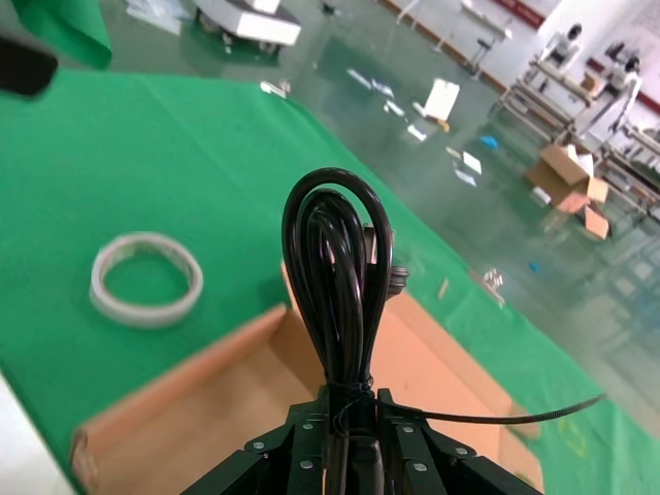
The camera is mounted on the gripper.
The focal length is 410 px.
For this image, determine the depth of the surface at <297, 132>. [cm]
70.7

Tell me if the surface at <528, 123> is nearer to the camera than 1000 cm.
Yes.

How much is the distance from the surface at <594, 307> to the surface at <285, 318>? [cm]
324.4

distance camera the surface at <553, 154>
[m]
3.754

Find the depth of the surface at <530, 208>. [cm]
367.5

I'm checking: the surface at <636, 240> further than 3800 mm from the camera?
Yes.

